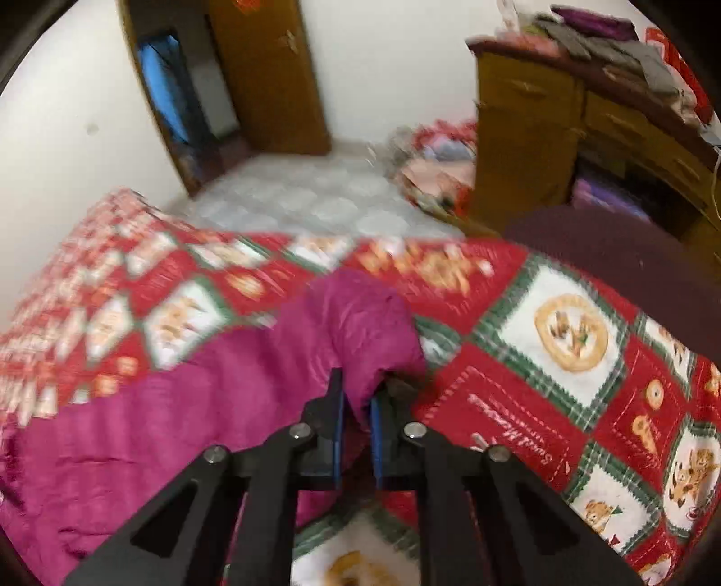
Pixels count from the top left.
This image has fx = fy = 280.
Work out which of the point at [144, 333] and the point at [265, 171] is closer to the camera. the point at [144, 333]
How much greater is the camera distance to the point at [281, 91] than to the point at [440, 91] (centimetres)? 49.9 centimetres
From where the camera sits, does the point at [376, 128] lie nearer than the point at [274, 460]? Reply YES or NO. NO
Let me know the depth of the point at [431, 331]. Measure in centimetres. 17.6 centimetres
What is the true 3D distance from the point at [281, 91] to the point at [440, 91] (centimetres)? 124.2 centimetres
